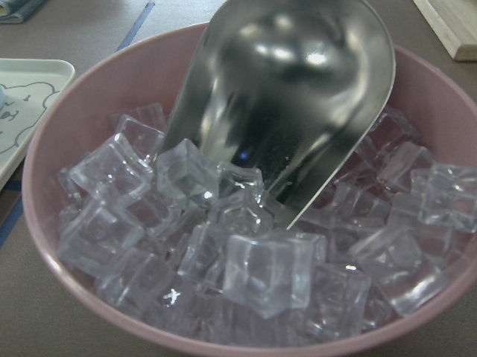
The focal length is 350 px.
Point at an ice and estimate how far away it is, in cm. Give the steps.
Pixel: (188, 176)
Edge pixels: (162, 153), (212, 202)
Span in pixels = sqrt((212 - 162)**2 + (202 - 153)**2) = 70 px
True span ~ 3.5 cm
Distance from the camera = focal length * true span / span in pixels = 350 * 3.5 / 70 = 17.5 cm
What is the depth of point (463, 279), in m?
0.113
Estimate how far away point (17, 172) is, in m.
0.274
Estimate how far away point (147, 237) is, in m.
0.146
